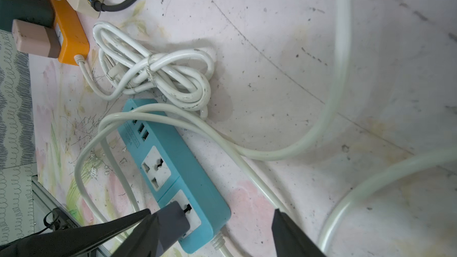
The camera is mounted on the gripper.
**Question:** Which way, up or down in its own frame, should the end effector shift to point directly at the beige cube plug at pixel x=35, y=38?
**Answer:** up

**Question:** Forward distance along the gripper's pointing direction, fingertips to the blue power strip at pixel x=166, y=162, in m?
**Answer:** 0.071

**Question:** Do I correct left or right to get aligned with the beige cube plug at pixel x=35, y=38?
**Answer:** left

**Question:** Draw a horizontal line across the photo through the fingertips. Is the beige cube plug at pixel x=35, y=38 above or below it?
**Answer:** above

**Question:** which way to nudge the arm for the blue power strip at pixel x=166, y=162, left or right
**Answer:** left

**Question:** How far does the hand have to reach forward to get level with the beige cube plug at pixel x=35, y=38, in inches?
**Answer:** 8.4

